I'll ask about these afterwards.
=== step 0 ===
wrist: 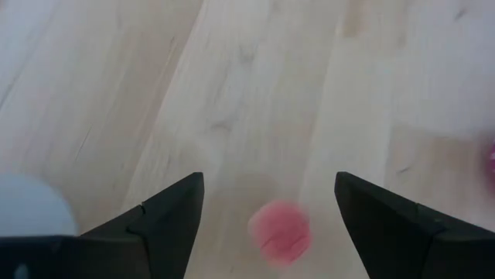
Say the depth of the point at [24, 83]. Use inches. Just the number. 6.2
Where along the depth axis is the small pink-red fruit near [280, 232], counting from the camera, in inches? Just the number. 4.6
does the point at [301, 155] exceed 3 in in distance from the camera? yes
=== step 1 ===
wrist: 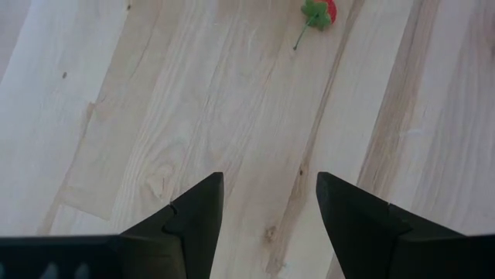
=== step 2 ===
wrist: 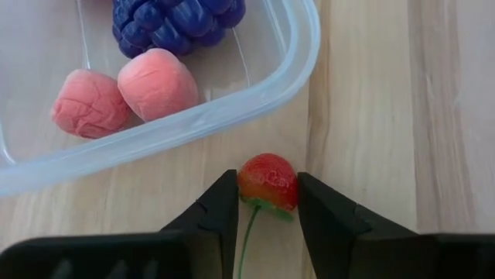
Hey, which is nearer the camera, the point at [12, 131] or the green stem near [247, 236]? green stem near [247, 236]
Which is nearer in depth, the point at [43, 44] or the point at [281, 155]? point at [281, 155]
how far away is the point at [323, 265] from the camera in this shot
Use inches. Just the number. 3.0
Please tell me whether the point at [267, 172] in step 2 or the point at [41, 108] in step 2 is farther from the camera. point at [41, 108] in step 2
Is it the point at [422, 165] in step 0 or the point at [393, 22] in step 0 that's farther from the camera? point at [393, 22] in step 0
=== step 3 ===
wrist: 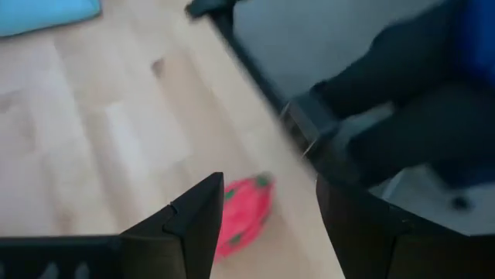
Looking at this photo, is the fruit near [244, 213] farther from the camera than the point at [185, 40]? no
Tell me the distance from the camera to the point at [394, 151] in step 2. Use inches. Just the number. 4.4
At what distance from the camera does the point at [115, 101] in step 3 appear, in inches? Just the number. 11.1
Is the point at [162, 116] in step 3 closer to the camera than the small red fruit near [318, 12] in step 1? no
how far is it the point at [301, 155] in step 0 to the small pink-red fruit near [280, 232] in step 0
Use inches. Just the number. 1.9
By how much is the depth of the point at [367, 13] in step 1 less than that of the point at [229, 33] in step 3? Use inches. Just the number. 4.5
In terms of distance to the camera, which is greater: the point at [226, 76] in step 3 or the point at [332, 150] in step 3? point at [226, 76] in step 3
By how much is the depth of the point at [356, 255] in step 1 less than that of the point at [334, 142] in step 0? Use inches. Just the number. 2.9
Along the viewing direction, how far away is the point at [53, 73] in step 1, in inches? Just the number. 8.9
